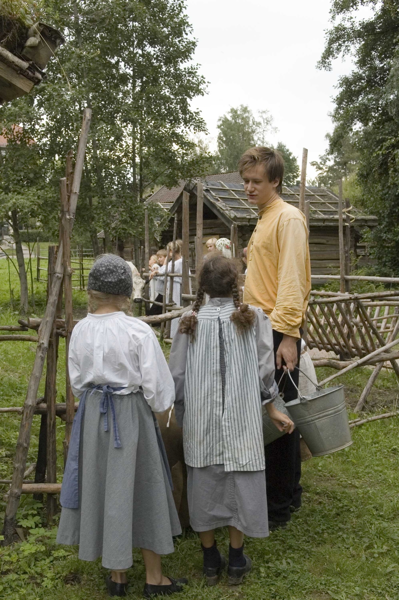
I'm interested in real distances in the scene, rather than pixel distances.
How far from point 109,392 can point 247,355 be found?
680mm

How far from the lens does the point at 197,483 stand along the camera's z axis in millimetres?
2758

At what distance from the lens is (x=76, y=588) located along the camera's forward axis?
278 cm

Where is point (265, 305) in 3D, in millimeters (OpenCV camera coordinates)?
(364, 32, 3156)

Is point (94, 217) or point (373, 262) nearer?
point (94, 217)

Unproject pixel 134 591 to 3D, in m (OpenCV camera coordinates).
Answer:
(-0.31, 1.37, 2.70)

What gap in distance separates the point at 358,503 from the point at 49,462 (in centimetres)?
198

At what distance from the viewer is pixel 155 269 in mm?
12602

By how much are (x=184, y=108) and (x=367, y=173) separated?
623 centimetres

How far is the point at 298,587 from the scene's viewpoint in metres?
2.77

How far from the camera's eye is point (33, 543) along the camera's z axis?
3.12 m

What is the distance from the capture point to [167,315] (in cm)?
388

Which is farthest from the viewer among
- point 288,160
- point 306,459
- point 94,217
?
point 288,160

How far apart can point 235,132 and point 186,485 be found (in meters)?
51.6

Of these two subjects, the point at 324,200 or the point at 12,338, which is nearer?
the point at 12,338

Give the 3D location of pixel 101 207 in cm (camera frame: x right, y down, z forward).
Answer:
(-270, -255, 1586)

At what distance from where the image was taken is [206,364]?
2.78m

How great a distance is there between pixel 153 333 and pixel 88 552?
1025mm

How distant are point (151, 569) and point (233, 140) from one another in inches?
2041

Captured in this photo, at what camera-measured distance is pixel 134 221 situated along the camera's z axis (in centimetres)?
1611

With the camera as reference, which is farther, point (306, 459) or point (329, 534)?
point (306, 459)

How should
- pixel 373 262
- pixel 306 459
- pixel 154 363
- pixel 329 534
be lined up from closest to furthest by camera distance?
pixel 154 363, pixel 329 534, pixel 306 459, pixel 373 262

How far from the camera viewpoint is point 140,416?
2650 millimetres
